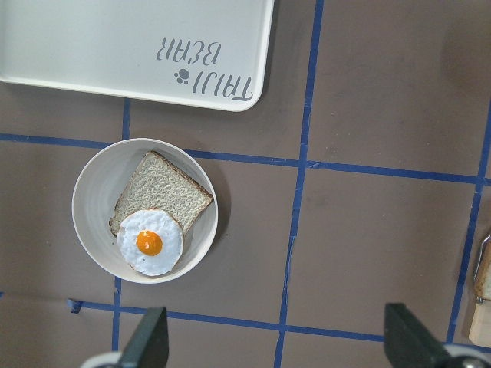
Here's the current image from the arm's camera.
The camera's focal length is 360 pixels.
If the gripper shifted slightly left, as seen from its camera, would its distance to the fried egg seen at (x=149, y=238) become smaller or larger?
smaller
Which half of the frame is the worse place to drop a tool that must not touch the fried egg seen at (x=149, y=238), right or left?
left
